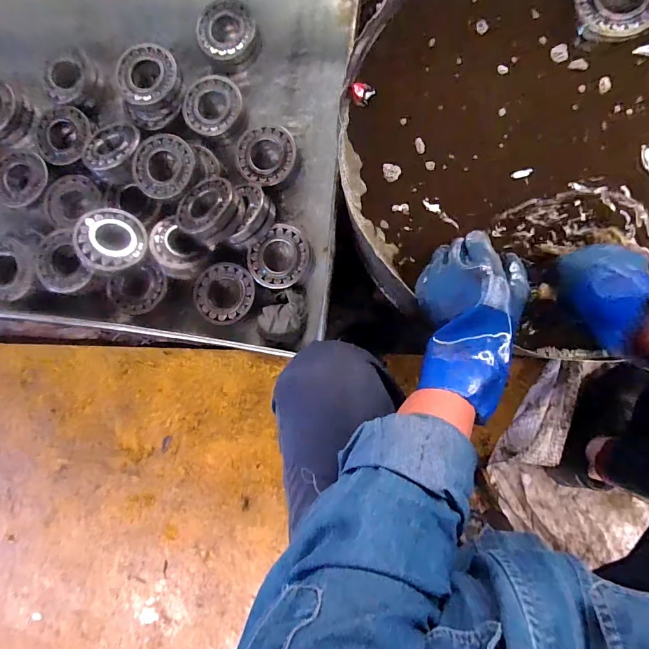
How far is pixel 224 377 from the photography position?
88.1 centimetres

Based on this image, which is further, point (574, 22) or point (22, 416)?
point (22, 416)

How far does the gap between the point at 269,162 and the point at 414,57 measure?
32.3cm

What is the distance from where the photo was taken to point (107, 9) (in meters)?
0.728

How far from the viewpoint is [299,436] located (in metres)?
0.384

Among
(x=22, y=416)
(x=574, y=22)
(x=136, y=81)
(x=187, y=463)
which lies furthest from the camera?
(x=22, y=416)

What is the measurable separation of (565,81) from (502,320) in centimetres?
37.1

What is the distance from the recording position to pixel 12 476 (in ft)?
3.326

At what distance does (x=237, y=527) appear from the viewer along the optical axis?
2.889ft

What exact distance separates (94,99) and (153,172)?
0.717ft

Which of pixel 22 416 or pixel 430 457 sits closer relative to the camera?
pixel 430 457

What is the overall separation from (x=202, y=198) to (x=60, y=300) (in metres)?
0.331

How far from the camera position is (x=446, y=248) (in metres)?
0.490

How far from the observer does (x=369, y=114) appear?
54.8 centimetres

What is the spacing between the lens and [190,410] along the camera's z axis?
90.4cm

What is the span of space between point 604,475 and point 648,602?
0.534 metres

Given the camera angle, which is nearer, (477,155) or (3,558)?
(477,155)

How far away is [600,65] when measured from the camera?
0.516 metres

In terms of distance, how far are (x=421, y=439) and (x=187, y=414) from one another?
0.722 m

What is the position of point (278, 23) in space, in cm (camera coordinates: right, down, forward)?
(-8.9, -57.7, 74.4)

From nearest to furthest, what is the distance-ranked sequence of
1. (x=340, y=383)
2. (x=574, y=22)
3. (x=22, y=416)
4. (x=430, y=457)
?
(x=430, y=457) < (x=340, y=383) < (x=574, y=22) < (x=22, y=416)

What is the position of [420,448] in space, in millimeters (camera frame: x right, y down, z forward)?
(72, 93, 301)

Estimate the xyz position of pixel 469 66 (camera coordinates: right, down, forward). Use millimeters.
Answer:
(203, -361, 543)
